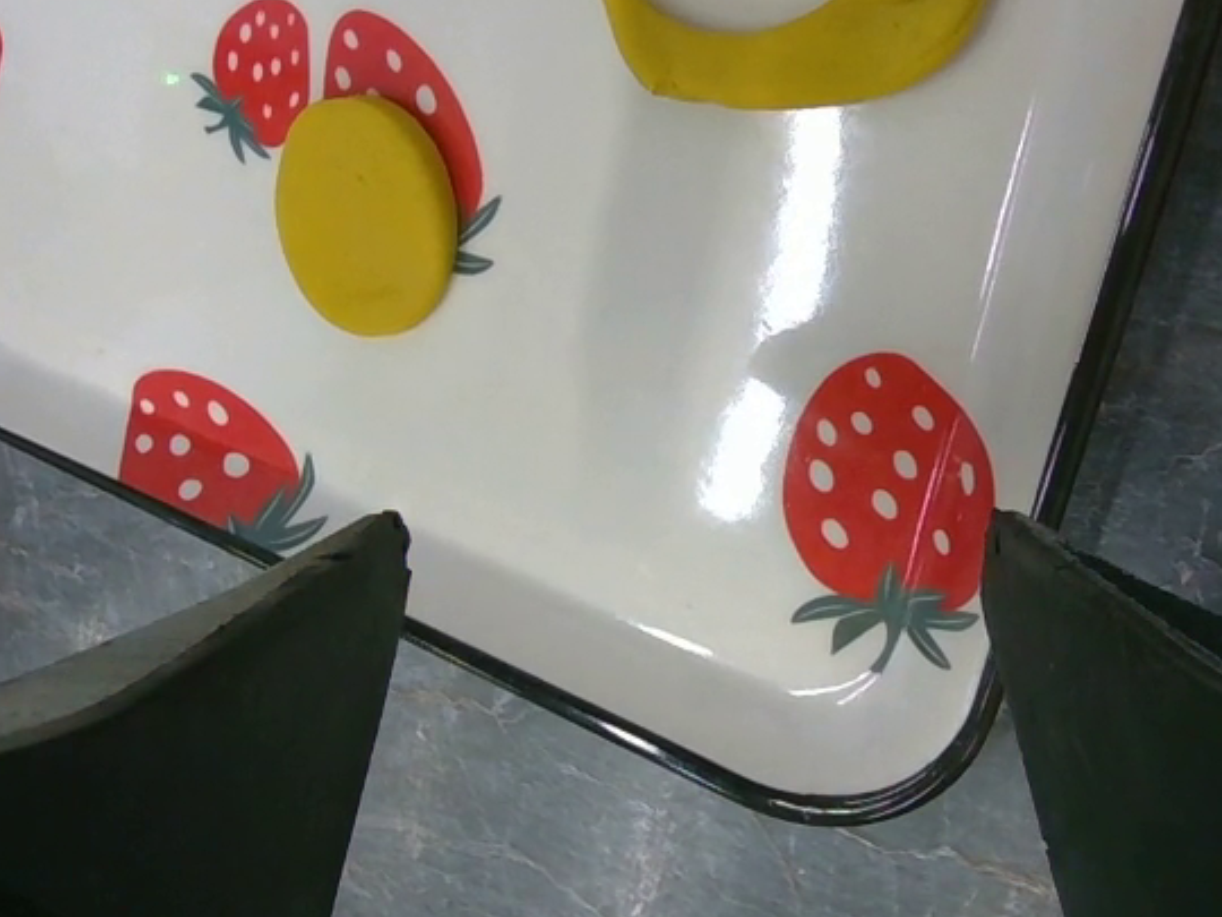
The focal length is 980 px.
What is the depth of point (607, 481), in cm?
22.0
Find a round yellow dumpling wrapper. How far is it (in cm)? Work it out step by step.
Location: (363, 195)
Opposite edges: (347, 99), (386, 333)
Span in pixels = √((386 - 347)² + (333 - 99)²) = 237 px
True span ≈ 5.3 cm
Distance = focal length × true span / span in pixels = 980 × 5.3 / 237 = 21.9 cm
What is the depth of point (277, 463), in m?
0.267
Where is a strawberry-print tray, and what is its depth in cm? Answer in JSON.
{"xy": [750, 365], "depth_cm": 19.6}
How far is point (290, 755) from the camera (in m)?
0.106
